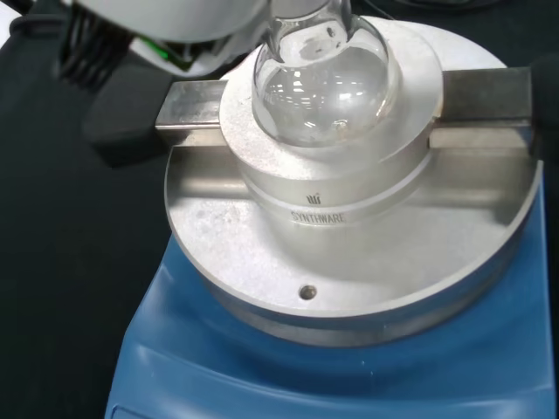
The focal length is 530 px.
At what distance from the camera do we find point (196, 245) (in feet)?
0.658

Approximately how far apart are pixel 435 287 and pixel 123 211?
220mm

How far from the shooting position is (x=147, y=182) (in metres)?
0.340

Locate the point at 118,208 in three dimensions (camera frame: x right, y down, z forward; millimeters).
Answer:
(-102, -1, 334)

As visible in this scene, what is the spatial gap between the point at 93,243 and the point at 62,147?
9.3cm

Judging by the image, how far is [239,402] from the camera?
0.641 feet

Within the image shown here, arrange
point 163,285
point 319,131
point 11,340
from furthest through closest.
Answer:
point 11,340, point 163,285, point 319,131

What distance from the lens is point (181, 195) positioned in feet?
0.710

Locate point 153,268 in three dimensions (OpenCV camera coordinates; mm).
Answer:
(-73, 33, 304)

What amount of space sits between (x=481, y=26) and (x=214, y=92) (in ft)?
0.748

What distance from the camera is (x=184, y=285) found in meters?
0.230

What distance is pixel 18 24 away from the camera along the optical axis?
1.563ft

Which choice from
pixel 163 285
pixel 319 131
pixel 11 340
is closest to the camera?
pixel 319 131

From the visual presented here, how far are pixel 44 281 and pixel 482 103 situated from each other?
0.260 m

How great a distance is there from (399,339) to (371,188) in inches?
2.25

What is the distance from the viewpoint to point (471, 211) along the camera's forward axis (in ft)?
0.591

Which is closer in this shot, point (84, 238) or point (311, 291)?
point (311, 291)

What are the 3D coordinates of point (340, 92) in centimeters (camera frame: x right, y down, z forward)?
(1.7, -3.6, 16.1)

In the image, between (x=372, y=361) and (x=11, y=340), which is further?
(x=11, y=340)

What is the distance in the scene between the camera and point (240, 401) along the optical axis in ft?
0.641

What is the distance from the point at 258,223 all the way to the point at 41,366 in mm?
165

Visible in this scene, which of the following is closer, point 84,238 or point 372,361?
point 372,361

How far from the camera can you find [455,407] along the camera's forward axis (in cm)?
17.6
